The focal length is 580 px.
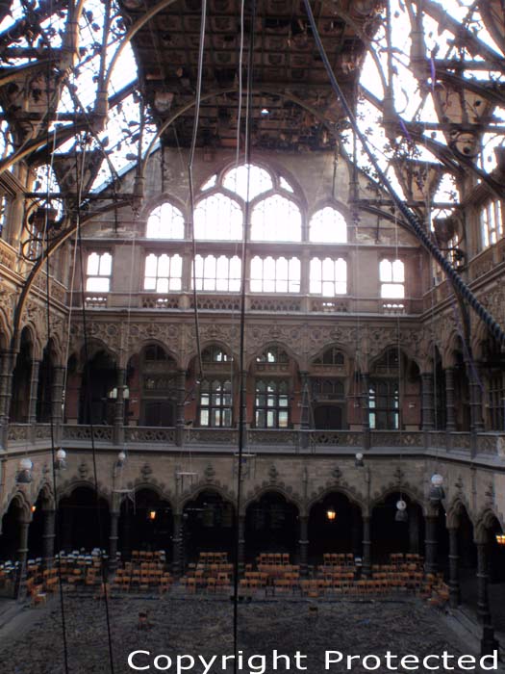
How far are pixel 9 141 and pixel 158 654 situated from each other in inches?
568

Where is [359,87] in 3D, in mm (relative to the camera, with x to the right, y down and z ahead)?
(3531, -8254, 19031)

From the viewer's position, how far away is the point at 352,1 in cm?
1491

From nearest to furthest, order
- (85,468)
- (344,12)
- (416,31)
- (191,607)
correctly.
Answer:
(416,31)
(344,12)
(191,607)
(85,468)

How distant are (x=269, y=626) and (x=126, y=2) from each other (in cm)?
1715

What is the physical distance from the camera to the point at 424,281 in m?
23.8

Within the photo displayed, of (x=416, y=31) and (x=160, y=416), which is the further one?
(x=160, y=416)

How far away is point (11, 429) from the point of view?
17922 mm

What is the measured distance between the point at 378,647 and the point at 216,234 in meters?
16.7

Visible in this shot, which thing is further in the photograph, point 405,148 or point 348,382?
point 348,382

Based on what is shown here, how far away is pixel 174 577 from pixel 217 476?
3.79m

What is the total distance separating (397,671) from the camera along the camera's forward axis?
1316 centimetres

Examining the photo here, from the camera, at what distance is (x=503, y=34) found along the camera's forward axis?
14.6 m

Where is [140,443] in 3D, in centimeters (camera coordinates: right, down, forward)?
(-419, 399, 2161)

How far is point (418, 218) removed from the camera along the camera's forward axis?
824 inches

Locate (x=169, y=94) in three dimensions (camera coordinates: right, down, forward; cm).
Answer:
(-281, -820, 1952)

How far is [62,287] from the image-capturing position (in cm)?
2283

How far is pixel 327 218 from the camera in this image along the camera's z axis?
24.9 meters

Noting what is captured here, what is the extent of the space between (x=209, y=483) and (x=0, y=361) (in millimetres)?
8450

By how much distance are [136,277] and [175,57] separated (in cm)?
879

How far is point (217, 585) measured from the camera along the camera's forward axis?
19609mm

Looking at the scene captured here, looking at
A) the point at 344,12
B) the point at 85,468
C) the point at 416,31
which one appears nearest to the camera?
the point at 416,31

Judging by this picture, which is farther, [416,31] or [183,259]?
[183,259]
